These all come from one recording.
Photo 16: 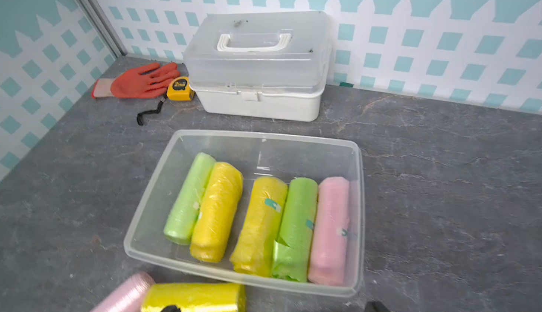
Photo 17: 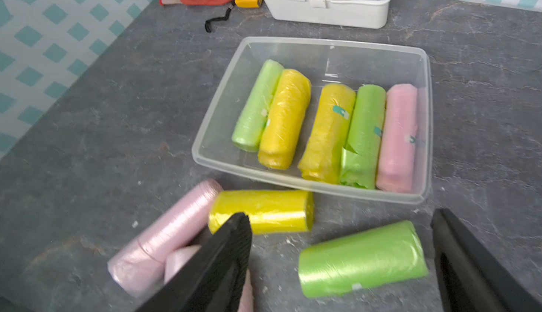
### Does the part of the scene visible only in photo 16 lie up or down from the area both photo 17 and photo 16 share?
Up

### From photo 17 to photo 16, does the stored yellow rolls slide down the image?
Yes

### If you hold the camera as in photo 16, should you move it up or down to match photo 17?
Down

